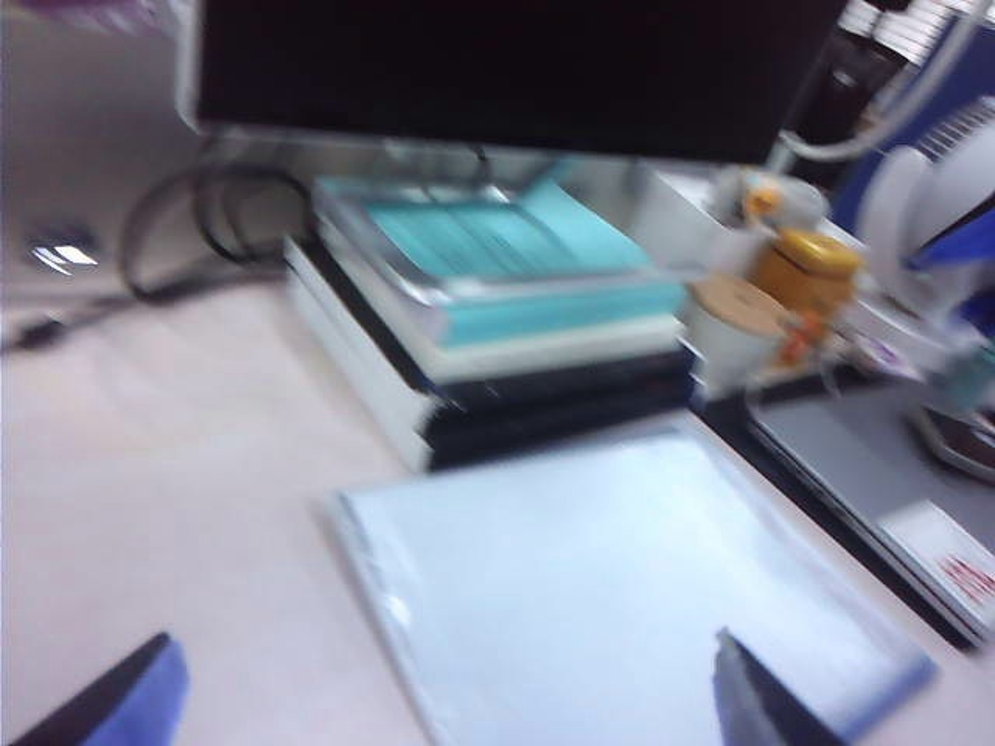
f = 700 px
The gripper's remaining advance to be level with the bag near [607, 591] is 9.7 inches.
To line the gripper up with the bag near [607, 591], it needs to move 2.6 inches right.
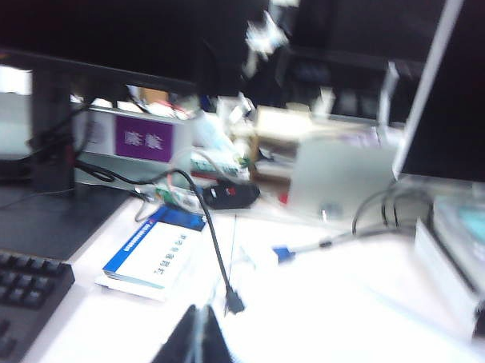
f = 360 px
The gripper's remaining advance to be level with the blue-and-white booklet near [153, 255] is 12.9 inches.
To line the gripper up with the keyboard near [13, 300], it needs to move 9.4 inches left.
